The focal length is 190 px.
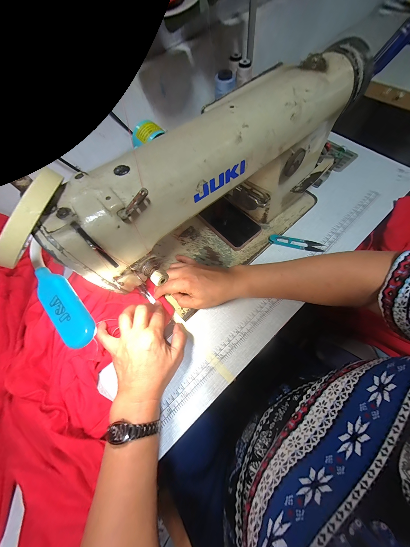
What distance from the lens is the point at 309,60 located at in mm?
234

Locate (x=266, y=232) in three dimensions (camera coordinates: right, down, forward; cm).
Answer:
(12.8, -8.5, 38.7)

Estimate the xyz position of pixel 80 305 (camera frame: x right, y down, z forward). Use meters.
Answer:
(-0.106, 0.028, 0.159)

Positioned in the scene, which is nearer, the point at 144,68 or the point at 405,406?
the point at 405,406

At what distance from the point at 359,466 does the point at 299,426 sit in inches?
2.14

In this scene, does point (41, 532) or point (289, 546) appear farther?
point (41, 532)

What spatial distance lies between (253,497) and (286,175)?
39.8 centimetres

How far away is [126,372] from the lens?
0.246 metres

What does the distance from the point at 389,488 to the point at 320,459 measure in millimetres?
49

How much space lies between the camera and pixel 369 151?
17.77 inches

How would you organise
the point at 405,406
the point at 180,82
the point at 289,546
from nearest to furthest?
1. the point at 289,546
2. the point at 405,406
3. the point at 180,82

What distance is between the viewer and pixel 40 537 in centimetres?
20.6

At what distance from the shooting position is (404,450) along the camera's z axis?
16.0cm

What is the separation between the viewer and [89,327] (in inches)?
6.02

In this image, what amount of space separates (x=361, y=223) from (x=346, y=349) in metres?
0.314

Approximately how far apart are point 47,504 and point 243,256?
1.377 ft

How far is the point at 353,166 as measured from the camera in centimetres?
43.8

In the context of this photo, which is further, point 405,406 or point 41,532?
point 41,532

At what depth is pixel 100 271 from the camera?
18.2 cm

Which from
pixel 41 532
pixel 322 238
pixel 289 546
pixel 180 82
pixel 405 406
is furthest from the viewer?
pixel 180 82

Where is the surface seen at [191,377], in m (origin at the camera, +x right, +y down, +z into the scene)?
(-0.021, 0.160, 0.287)

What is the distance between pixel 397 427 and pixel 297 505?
0.113m

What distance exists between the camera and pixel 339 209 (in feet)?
1.313
